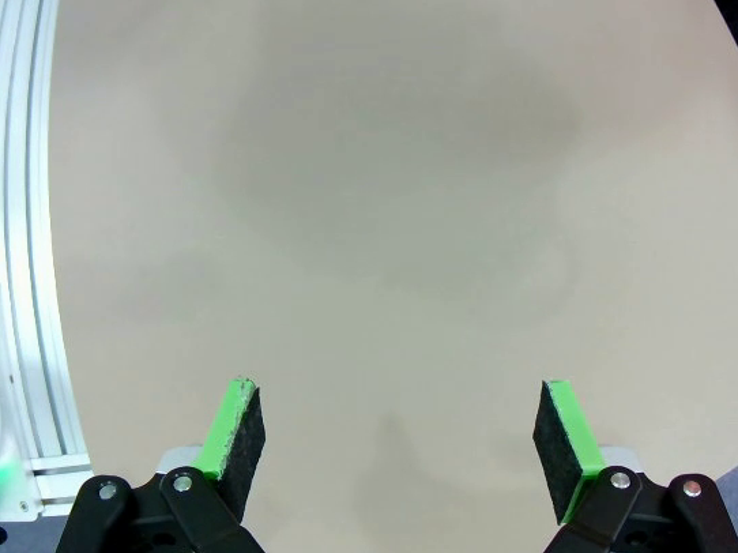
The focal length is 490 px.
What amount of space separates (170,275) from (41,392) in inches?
9.70

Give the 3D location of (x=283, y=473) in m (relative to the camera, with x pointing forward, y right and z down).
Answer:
(0.266, -0.049, 0.113)

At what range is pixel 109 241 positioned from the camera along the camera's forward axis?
0.272 m

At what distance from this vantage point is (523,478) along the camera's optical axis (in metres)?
0.280

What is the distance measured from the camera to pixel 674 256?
0.313 m

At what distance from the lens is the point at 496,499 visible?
0.276 metres

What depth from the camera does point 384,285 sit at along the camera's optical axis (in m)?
0.287

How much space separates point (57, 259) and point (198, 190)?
0.102 m

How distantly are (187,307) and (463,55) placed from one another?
246 millimetres

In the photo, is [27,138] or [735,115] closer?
[735,115]

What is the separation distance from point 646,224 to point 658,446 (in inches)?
6.28

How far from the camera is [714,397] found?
303mm

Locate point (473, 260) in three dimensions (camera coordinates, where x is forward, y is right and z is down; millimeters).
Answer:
(295, 63, -9)

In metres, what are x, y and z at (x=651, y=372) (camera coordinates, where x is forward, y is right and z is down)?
(0.299, 0.196, 0.067)

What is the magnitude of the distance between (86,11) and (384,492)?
0.395 metres

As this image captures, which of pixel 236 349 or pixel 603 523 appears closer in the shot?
pixel 603 523

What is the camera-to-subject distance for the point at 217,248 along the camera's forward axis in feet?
0.915

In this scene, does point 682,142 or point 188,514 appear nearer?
point 188,514

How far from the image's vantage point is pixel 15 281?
0.394 m

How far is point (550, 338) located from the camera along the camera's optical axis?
294 millimetres

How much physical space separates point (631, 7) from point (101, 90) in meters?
0.430

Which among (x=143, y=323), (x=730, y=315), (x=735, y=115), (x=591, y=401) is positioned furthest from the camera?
(x=735, y=115)

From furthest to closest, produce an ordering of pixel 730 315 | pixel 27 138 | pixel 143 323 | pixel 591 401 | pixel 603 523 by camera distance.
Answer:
pixel 27 138
pixel 730 315
pixel 591 401
pixel 143 323
pixel 603 523
